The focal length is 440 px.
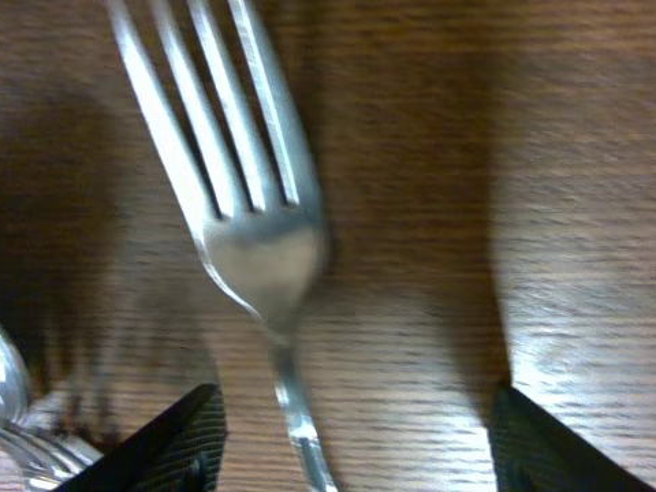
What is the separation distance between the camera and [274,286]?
0.294 ft

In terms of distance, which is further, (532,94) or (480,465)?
(480,465)

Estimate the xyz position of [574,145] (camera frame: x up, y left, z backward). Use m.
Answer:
(0.017, -0.043, -0.074)

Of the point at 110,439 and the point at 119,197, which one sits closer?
the point at 119,197

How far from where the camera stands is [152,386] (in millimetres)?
102

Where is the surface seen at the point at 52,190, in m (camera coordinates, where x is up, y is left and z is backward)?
(0.011, 0.052, -0.087)

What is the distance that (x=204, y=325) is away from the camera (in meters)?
0.095

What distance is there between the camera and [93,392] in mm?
104

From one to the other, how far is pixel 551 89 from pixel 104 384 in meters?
0.109

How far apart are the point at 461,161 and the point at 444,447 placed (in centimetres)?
6.5

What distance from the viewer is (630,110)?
71 mm

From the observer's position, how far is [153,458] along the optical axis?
0.216 ft

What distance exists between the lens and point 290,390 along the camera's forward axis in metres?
0.098

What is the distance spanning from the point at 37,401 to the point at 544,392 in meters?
0.115

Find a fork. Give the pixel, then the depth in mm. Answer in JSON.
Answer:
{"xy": [253, 239], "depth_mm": 86}

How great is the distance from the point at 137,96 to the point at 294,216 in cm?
3.4

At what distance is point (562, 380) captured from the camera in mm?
91
